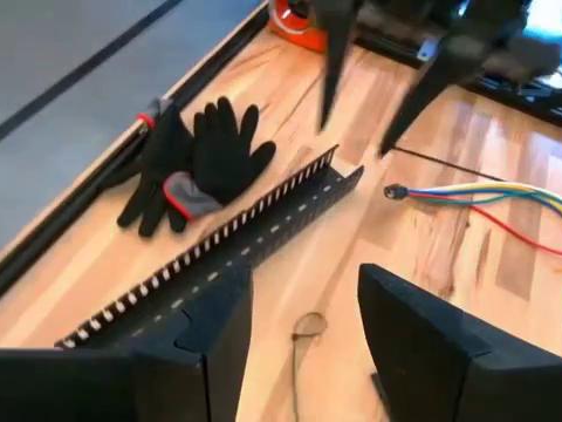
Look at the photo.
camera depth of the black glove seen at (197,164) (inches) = 19.2
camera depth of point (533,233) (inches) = 21.4
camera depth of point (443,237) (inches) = 20.6
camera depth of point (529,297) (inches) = 19.3
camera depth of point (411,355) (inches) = 3.0
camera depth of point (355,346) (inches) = 16.9
